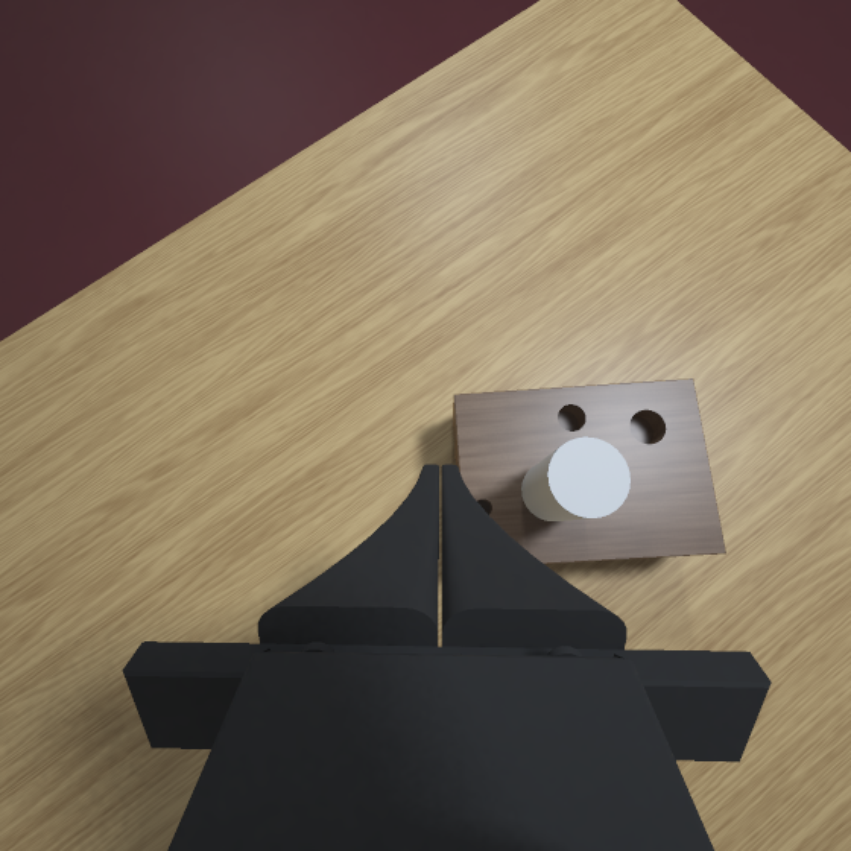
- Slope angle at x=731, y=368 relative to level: 0°
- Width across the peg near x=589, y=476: 0.03 m
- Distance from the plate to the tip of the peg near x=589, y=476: 0.06 m
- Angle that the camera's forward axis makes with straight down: 13°
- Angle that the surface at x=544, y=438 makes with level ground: 0°
